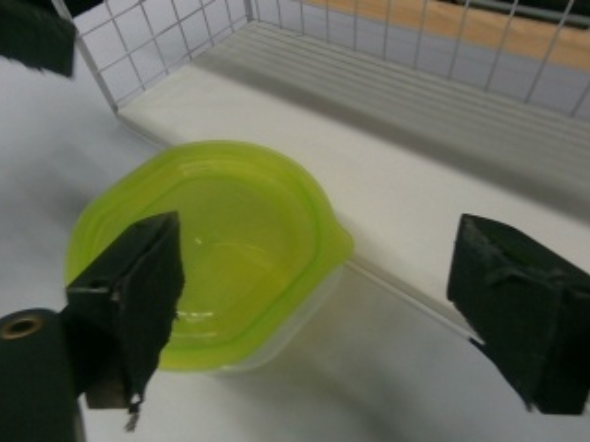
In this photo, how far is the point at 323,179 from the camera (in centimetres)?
23.3

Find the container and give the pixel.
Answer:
(209, 249)

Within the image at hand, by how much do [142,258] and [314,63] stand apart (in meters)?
0.267

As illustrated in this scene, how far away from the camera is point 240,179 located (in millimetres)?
179

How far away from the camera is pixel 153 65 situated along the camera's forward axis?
354mm

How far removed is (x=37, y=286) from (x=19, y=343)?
189 mm

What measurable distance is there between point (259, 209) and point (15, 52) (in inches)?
4.92

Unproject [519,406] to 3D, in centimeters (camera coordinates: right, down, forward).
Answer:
(9.1, 7.5, 16.6)

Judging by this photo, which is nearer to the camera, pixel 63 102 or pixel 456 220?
pixel 456 220

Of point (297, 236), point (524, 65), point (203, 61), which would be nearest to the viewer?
point (297, 236)

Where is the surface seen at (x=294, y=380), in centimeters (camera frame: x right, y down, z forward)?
(-0.1, 7.1, 17.8)

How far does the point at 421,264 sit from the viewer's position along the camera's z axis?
0.194 metres

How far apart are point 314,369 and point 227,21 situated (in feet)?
1.079

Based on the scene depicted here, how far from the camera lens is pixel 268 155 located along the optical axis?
177 mm

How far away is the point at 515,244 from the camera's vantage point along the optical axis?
3.43 inches

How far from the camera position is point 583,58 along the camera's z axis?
0.335m

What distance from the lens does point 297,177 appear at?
0.168 m

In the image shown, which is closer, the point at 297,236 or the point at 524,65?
the point at 297,236
